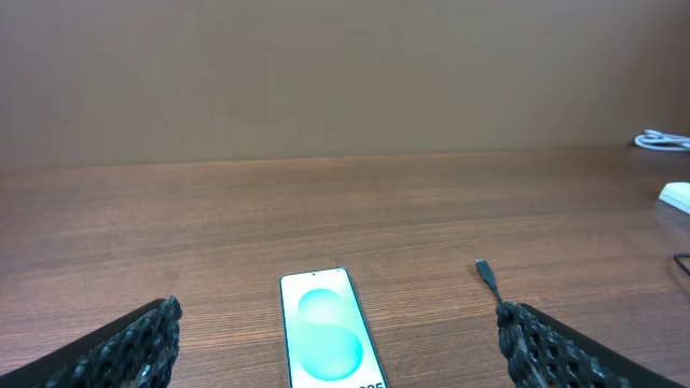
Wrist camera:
Question: What direction, left or right, puts the gripper in line with the phone?
Answer: left

Question: What is the forward (approach-axis) distance from the jaw tips to the phone?
Answer: about 0.13 m

Question: Identify whether the end effector should move up or down in the wrist image to point at the phone.
Answer: down

